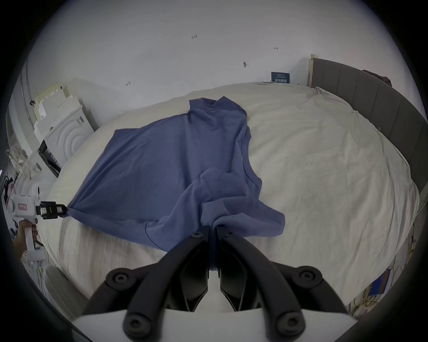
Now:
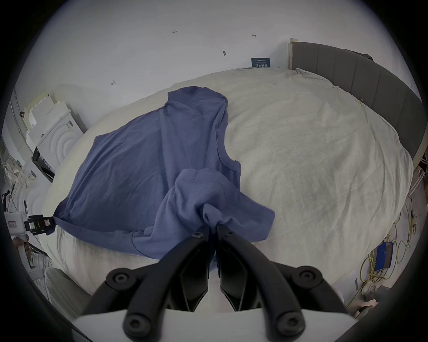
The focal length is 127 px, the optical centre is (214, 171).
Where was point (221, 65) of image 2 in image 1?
[240, 76]
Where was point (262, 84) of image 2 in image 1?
[284, 104]
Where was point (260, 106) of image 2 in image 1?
[285, 134]
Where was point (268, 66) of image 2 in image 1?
[287, 82]
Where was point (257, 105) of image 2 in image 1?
[282, 133]
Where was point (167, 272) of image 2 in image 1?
on the gripper
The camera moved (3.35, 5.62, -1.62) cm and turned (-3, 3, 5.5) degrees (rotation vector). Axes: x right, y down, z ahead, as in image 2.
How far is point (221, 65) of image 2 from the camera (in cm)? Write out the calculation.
Same point in image 1: (240, 76)
Lens distortion: too large to triangulate
Depth by eye ≈ 79.8 cm
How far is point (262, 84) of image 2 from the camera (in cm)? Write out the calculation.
Same point in image 1: (284, 104)
Lens distortion: too large to triangulate
Depth by eye ≈ 45.6 cm
